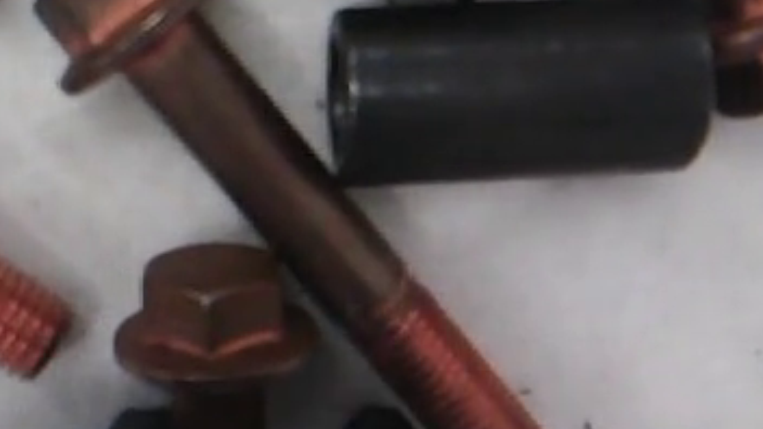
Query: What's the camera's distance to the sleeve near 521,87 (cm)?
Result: About 10.7 cm.
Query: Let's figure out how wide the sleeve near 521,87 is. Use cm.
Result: Around 1.8 cm across.
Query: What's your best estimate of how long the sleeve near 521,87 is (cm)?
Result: Probably 3.8 cm.
